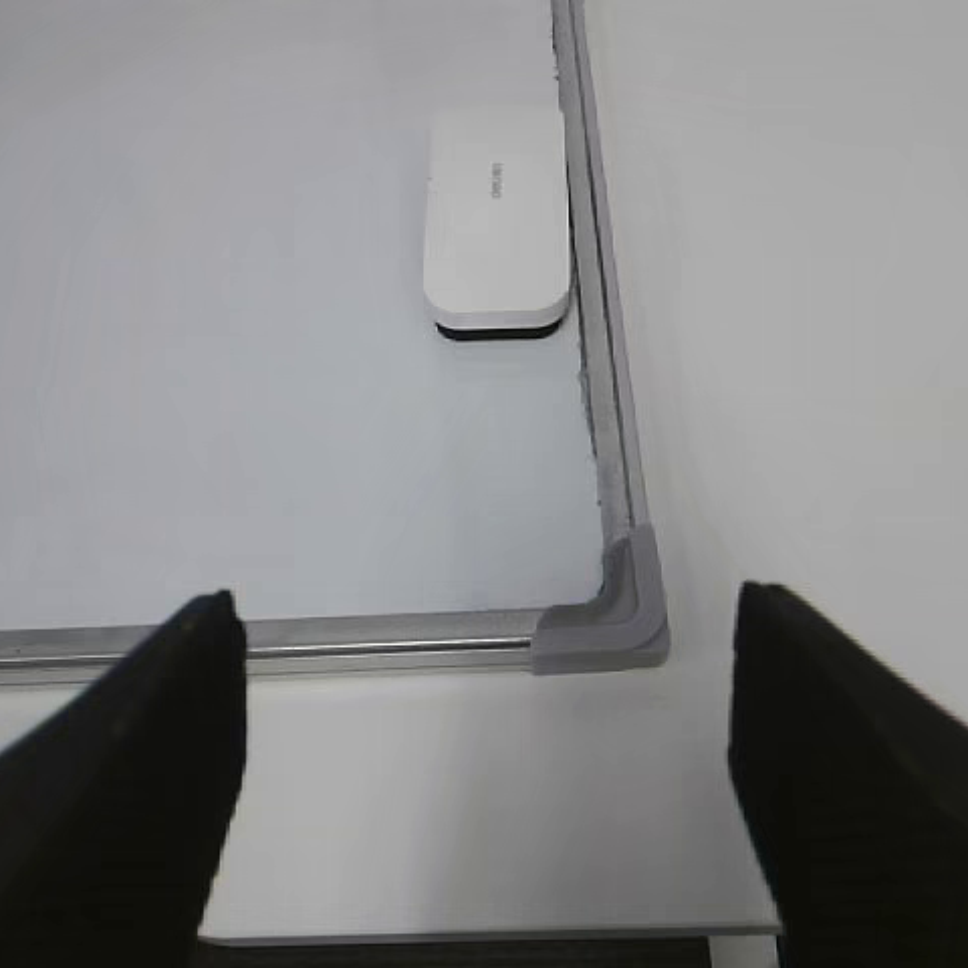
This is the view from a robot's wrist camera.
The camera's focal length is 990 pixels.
Looking at the white eraser, how wide is it?
A. 7mm B. 63mm C. 30mm D. 15mm
Answer: B.
